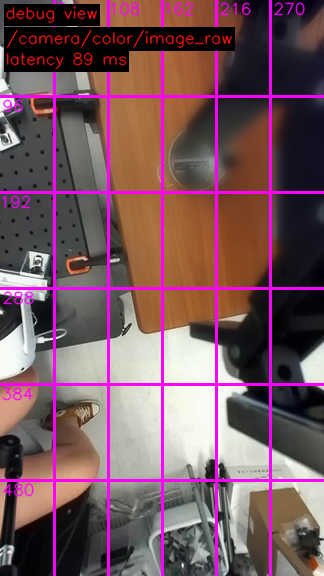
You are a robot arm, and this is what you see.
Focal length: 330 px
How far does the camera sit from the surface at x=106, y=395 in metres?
roughly 1.5m

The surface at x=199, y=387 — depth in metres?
roughly 1.6m

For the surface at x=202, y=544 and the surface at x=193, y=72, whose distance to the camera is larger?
the surface at x=202, y=544

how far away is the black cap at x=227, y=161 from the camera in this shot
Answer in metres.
roughly 0.5m

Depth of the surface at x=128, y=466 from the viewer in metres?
roughly 1.7m

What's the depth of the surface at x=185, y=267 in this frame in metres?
roughly 0.6m

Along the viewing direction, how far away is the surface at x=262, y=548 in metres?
roughly 1.6m

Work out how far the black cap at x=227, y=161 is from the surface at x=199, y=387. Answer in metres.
roughly 1.3m

